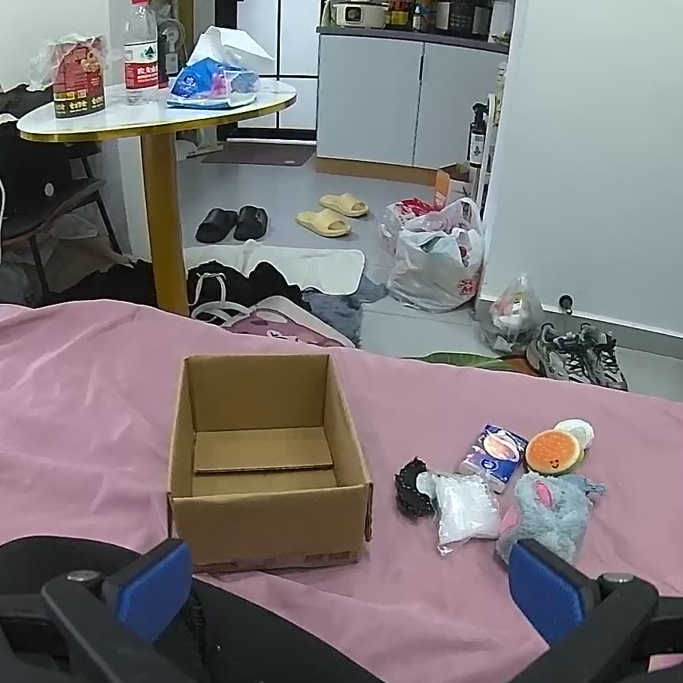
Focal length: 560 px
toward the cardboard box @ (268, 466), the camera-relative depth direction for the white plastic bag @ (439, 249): closer
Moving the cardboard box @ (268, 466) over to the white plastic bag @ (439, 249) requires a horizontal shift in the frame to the right.
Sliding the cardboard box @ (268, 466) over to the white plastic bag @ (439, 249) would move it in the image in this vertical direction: up.
